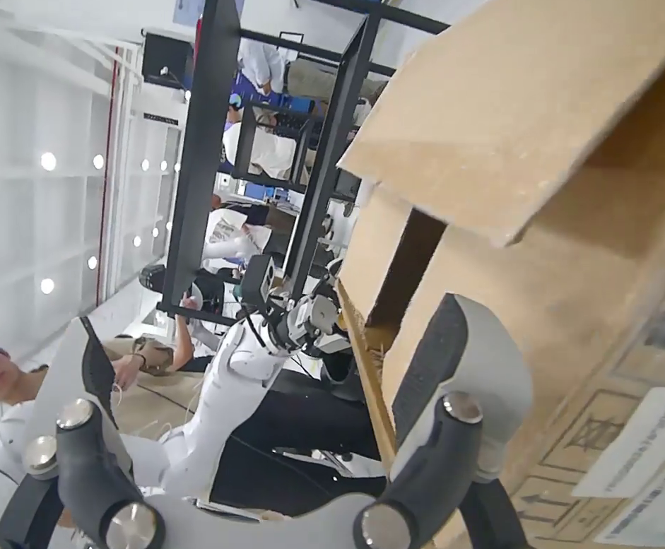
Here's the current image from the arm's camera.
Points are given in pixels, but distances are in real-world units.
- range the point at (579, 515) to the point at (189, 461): 0.650 m
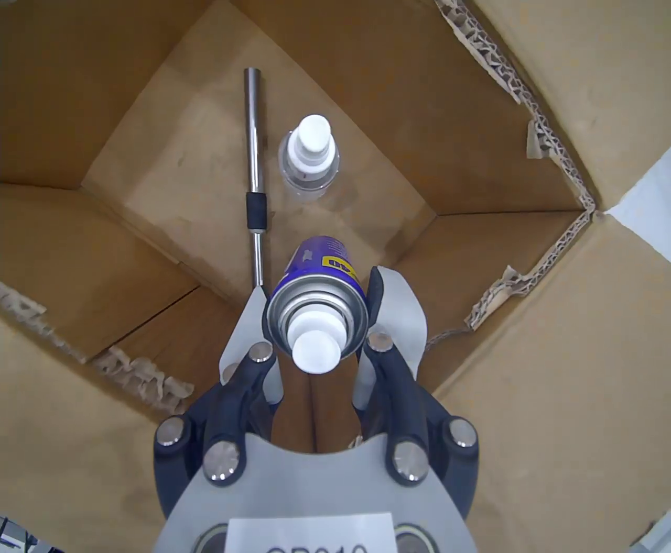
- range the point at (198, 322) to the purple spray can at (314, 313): 0.165 m
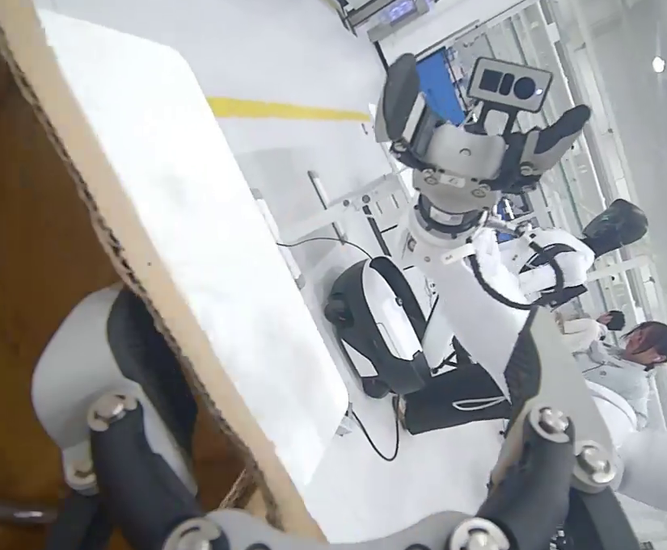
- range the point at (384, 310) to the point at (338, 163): 1.631 m
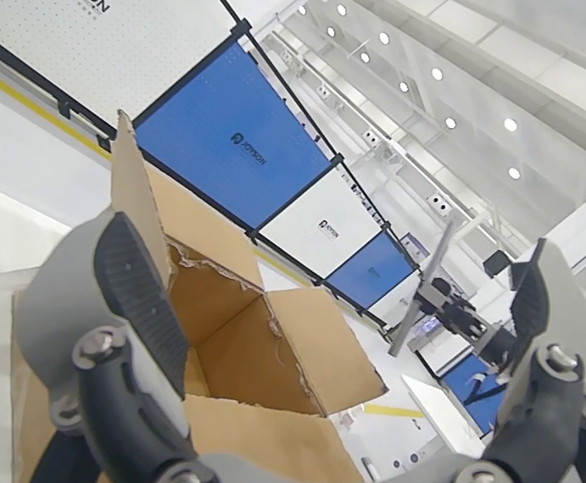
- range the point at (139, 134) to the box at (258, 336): 2.391 m
